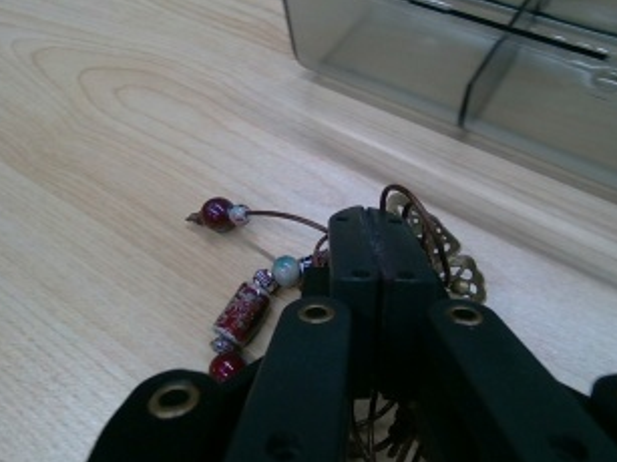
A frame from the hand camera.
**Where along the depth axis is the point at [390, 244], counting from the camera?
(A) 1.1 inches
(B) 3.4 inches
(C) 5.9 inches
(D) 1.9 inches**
B

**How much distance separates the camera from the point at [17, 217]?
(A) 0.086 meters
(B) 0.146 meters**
B

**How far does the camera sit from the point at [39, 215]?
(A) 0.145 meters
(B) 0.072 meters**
A

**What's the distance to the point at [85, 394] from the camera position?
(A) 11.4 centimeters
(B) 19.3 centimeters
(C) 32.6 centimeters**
A

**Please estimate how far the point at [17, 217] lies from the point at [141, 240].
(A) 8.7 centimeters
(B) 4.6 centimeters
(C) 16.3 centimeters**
B

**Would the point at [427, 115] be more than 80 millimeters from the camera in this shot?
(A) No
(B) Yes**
B

